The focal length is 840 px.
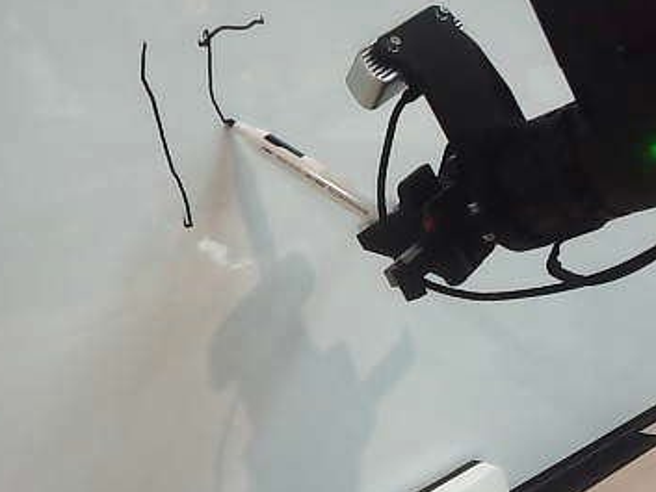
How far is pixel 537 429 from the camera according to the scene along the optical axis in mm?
725

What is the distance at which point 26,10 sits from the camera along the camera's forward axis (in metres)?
0.464

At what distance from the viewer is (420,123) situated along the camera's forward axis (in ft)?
2.026

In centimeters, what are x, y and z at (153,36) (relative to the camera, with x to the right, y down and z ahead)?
(-10.5, -12.6, 50.3)

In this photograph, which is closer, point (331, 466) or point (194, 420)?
point (194, 420)

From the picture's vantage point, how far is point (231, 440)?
574 millimetres

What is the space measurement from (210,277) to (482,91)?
222 mm

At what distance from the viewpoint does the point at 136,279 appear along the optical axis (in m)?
0.522

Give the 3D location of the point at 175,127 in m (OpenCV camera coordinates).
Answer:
(-0.095, -0.074, 0.520)

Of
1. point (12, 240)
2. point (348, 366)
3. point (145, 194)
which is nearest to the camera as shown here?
point (12, 240)

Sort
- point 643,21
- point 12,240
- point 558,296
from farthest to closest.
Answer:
point 558,296, point 12,240, point 643,21

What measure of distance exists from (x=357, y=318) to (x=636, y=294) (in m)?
0.286

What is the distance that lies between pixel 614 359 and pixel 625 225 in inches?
4.65

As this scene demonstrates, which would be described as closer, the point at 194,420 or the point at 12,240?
the point at 12,240

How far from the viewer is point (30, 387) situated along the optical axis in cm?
49.7

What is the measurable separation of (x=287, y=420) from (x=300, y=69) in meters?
0.243

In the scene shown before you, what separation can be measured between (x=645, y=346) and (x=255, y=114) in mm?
439

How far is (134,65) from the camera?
1.642 ft

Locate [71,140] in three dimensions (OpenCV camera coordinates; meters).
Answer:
(-0.151, -0.063, 0.488)

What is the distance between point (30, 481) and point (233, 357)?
15.1cm

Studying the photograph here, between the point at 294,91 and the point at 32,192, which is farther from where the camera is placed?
the point at 294,91

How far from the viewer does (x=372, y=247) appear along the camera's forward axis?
482 millimetres

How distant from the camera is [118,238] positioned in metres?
0.511
